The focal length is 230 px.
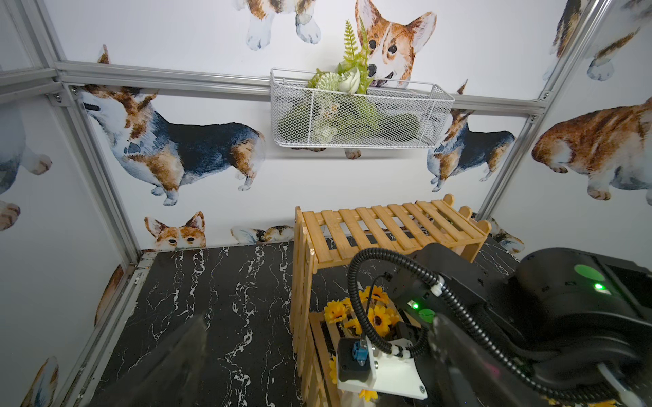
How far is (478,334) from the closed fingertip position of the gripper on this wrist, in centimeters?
14.6

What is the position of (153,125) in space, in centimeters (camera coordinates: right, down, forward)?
(-36.2, -15.0, 49.8)

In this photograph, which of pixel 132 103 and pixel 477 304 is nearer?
pixel 477 304

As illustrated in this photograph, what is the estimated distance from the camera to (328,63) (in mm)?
521

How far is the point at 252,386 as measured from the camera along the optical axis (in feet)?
1.318

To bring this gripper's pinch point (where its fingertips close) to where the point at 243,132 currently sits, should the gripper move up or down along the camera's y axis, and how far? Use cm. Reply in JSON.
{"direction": "up", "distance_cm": 20.1}

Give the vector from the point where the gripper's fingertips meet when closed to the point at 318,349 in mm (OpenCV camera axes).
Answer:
(-2, 144, 218)

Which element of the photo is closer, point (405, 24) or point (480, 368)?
point (480, 368)

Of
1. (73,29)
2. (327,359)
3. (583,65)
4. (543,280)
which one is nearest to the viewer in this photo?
(543,280)

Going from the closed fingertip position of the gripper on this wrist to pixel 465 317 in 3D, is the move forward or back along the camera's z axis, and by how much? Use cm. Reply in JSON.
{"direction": "forward", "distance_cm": 7.9}

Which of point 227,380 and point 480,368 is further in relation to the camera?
point 227,380

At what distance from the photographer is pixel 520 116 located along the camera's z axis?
72.2 cm

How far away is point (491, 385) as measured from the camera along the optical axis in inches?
2.58

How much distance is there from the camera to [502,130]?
0.734 m

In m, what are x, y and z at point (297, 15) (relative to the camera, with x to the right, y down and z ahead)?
(-0.045, -0.352, 0.465)

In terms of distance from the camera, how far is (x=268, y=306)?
1.732ft

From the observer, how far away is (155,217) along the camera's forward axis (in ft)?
1.974

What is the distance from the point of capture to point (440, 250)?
0.210 metres

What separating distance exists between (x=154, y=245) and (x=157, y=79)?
423 millimetres

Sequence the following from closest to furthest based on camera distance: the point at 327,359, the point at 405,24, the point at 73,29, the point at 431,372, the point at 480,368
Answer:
the point at 480,368 → the point at 431,372 → the point at 327,359 → the point at 73,29 → the point at 405,24

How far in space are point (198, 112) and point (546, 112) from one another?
3.266ft

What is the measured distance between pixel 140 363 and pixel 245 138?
1.772 ft

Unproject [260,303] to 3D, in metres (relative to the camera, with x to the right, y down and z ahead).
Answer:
(-0.137, 0.229, 0.532)

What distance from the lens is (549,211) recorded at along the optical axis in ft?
2.327

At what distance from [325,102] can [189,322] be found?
16.32 inches

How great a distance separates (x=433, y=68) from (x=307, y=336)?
645 mm

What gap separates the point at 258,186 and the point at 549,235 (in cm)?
90.4
